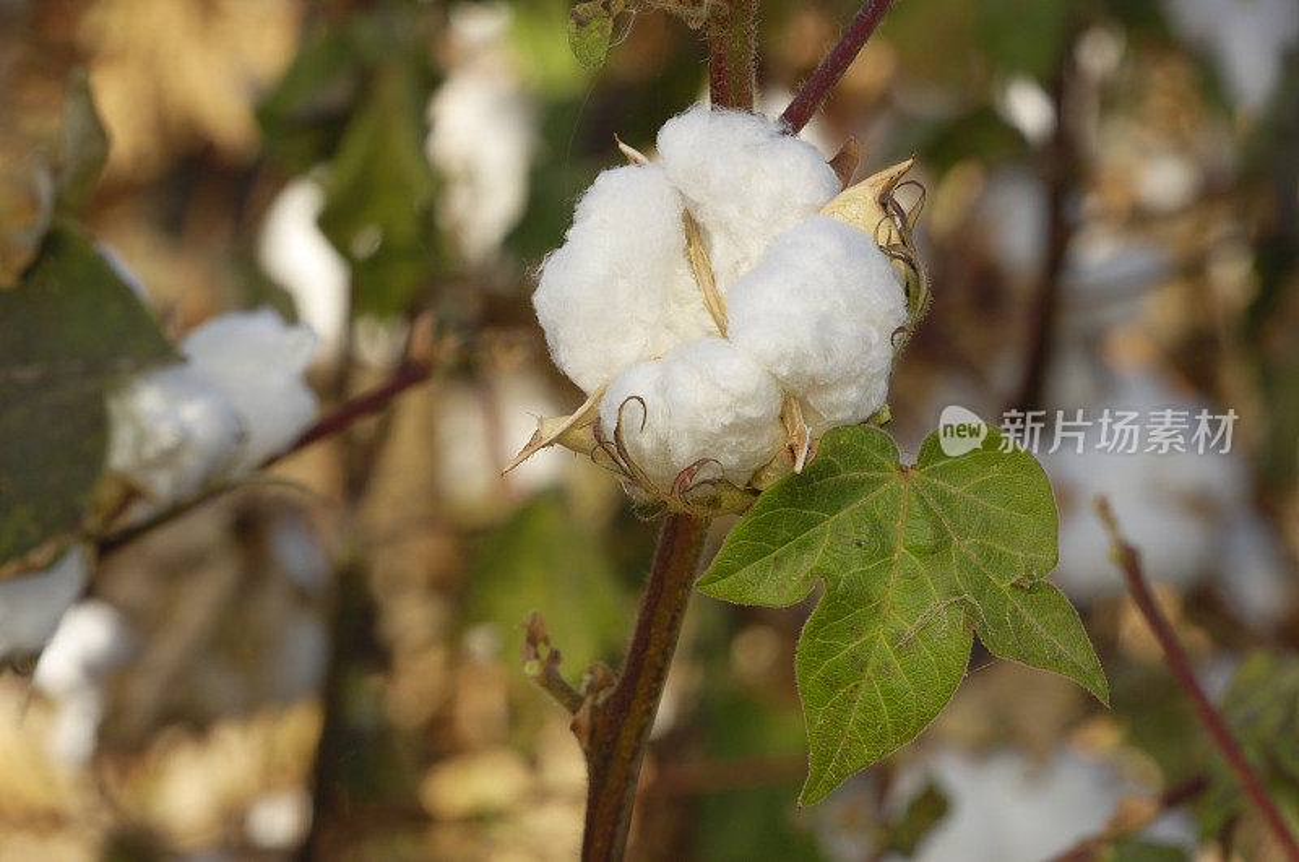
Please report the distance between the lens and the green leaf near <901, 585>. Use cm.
About 38.5 centimetres.

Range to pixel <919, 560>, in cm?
Close to 38.7 centimetres.

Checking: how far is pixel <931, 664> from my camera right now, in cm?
37.6 centimetres or so.

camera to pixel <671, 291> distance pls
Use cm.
Around 39.6 centimetres.

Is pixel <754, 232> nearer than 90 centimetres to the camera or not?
Yep.

